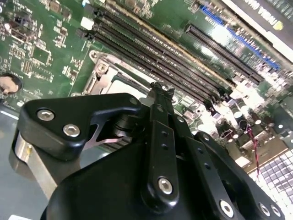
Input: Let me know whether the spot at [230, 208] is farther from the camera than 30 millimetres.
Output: Yes.
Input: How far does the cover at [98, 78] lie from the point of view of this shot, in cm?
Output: Roughly 18.5 centimetres.
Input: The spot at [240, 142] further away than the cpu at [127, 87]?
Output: Yes.
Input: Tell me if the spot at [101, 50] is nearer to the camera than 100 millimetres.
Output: No.
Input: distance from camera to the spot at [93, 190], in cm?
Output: Roughly 5.7 centimetres.
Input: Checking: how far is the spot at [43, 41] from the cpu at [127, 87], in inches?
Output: Roughly 3.5 inches.
